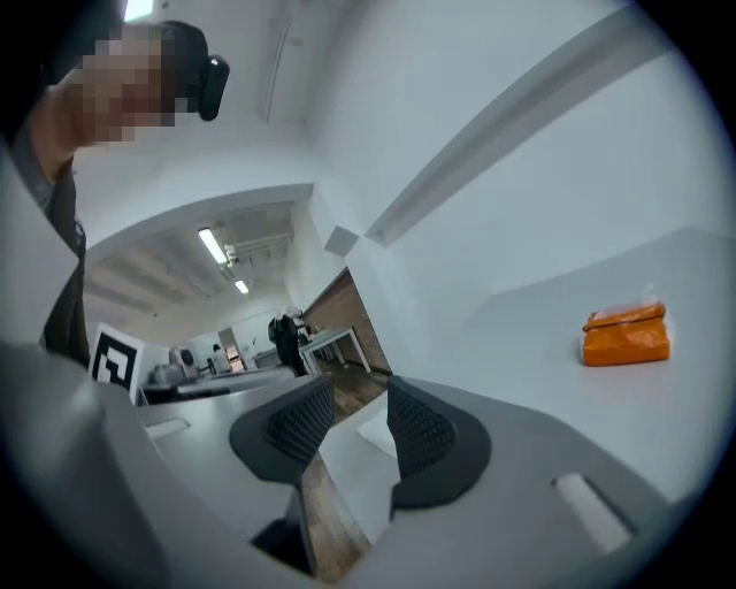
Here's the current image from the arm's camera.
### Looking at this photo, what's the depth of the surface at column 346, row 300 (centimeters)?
256.7 cm.

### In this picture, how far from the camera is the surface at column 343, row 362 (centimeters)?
363.4 cm.

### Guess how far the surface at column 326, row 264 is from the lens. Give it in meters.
2.412 m.

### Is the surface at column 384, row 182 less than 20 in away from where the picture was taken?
No.

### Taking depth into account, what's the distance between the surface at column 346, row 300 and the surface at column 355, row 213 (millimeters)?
1448 mm.

